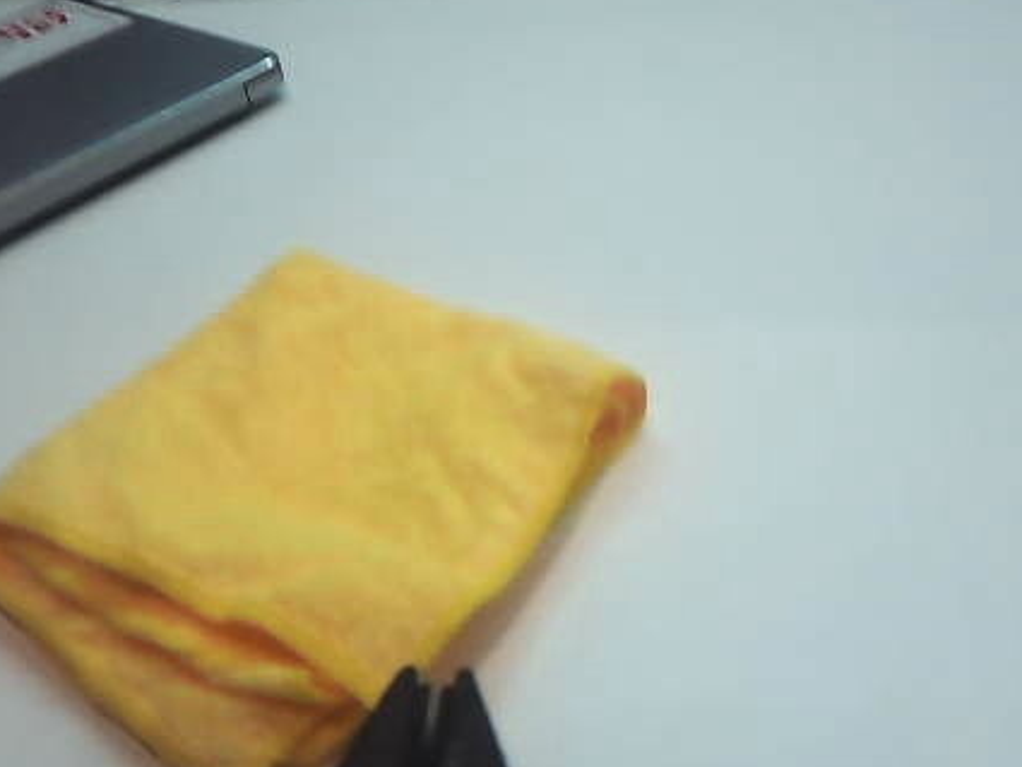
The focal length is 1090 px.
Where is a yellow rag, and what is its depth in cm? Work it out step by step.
Pixel: (268, 527)
Endpoints: (84, 690), (479, 316)
Size in pixels = sqrt((479 - 84)^2 + (690 - 316)^2) = 544 px
Actual size ≈ 14.7 cm
Depth = focal length * actual size / size in pixels = 1090 * 14.7 / 544 = 29.5 cm
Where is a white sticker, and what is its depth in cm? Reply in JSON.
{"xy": [49, 30], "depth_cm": 62.0}
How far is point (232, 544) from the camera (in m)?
0.272
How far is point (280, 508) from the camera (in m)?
0.289
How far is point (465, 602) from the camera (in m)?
0.251
